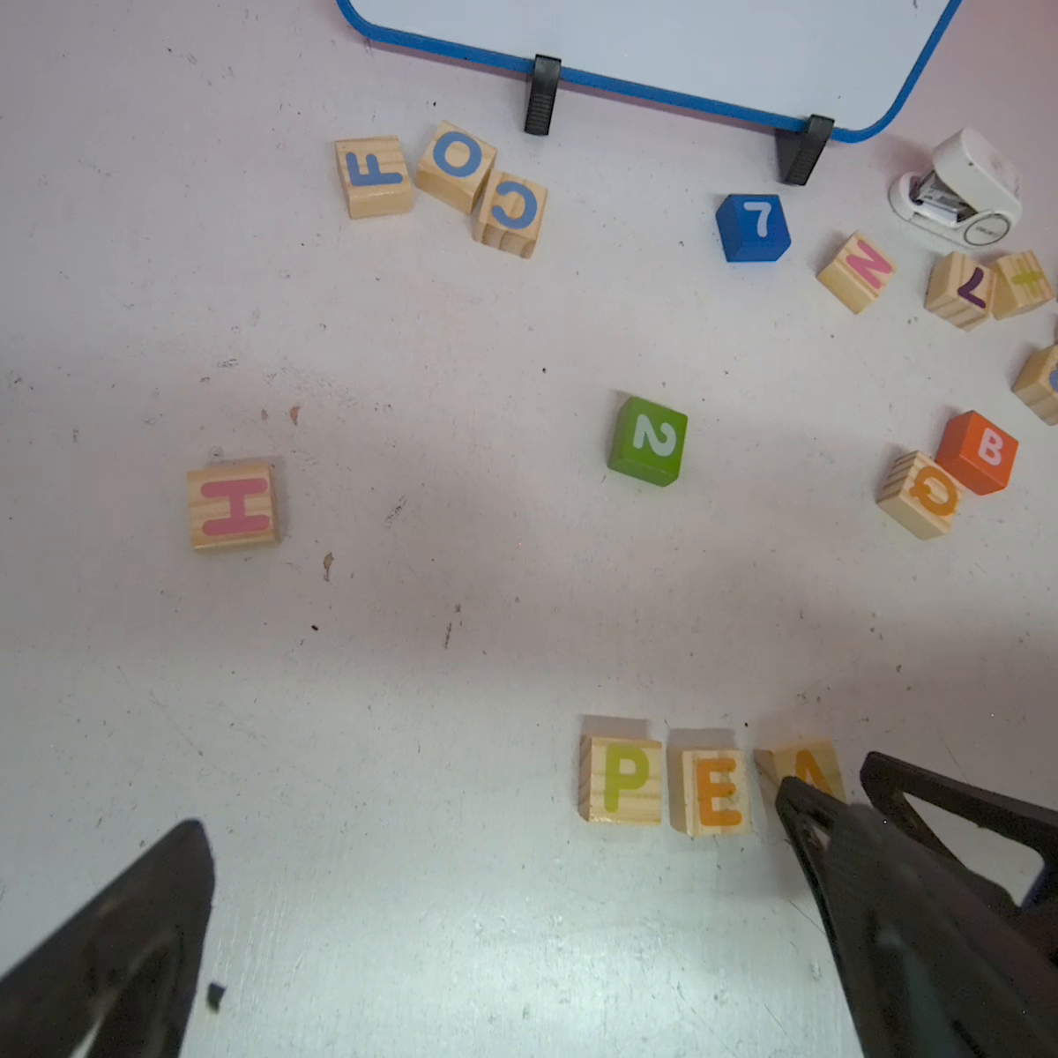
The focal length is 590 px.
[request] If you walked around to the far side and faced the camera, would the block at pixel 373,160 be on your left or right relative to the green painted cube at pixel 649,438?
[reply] Right.
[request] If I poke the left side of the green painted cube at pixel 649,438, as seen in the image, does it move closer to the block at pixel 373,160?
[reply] No.
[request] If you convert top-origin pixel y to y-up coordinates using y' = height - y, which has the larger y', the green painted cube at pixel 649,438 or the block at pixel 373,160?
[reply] The block.
